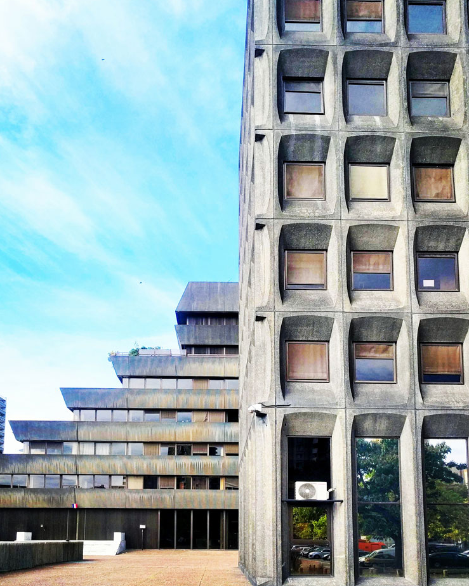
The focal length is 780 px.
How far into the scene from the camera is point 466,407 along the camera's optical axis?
2451cm

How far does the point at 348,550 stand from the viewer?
23.2m

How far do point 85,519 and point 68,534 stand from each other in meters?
1.60

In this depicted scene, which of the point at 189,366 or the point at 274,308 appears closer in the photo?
the point at 274,308

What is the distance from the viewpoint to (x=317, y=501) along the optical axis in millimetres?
23527

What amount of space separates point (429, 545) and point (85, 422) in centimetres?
4236

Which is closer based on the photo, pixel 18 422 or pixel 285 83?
pixel 285 83

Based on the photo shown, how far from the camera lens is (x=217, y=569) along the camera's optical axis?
121 feet

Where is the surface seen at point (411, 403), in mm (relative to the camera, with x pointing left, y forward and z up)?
(-5580, 24474, -3470)

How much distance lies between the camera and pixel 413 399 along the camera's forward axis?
24.5 m

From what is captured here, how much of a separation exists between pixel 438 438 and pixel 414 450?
1.02 meters

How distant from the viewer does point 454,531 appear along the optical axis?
23.7 metres

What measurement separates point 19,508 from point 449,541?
1713 inches

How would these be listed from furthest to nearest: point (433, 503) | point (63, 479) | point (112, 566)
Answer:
point (63, 479) > point (112, 566) > point (433, 503)

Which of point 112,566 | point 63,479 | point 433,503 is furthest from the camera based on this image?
point 63,479

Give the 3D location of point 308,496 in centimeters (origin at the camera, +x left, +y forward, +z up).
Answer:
(-224, 2364, -620)

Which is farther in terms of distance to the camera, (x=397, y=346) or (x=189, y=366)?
(x=189, y=366)

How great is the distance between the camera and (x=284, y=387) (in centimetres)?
2470

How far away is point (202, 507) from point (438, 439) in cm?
3757

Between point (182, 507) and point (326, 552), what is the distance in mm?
37225

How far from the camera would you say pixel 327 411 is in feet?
79.7

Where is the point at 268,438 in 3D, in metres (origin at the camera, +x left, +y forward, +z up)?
(-1.04, 24.00, -4.50)

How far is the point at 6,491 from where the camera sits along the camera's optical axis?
59086mm
